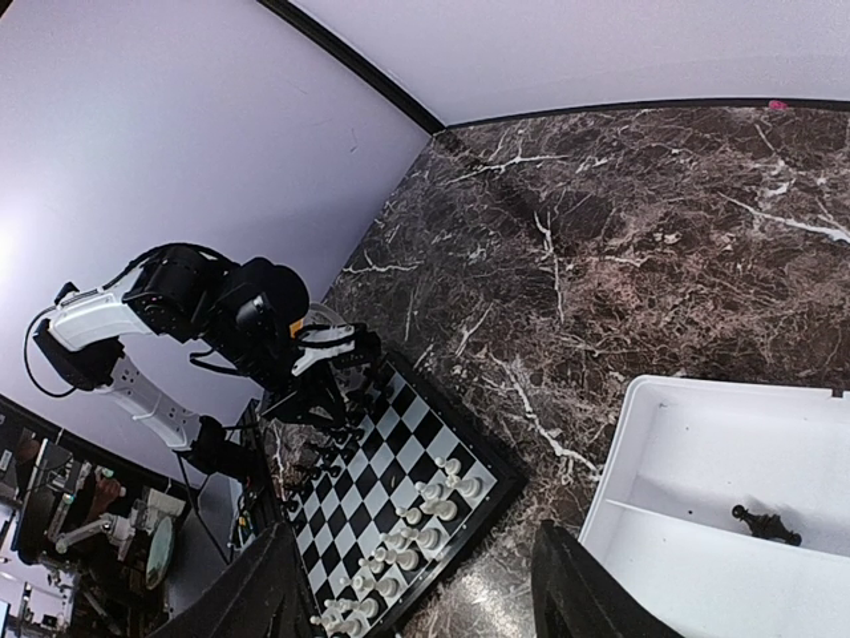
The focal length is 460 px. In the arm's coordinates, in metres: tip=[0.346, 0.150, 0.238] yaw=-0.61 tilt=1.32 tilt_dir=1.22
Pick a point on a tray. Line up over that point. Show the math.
Tray: pixel (691, 440)
Spot straight below the gripper: (681, 590)
Error right in the picture ≈ 0.033 m
Error up in the picture ≈ 0.093 m
Picture right, in the arm's axes = (cos(yaw), sin(yaw)) = (cos(-0.61), sin(-0.61)) = (0.820, -0.573)
Picture up, in the arm's axes = (-sin(yaw), cos(yaw)) = (0.573, 0.820)
Move = error right * picture right + error up * picture up = 0.033 * (0.820, -0.573) + 0.093 * (0.573, 0.820) = (0.080, 0.057) m
Target = tip + move = (0.346, 0.150) + (0.080, 0.057) = (0.426, 0.207) m
Length of the move = sqrt(0.080^2 + 0.057^2) = 0.098 m
Lined up before the move (within 0.02 m)? 0.098 >= 0.02, so no
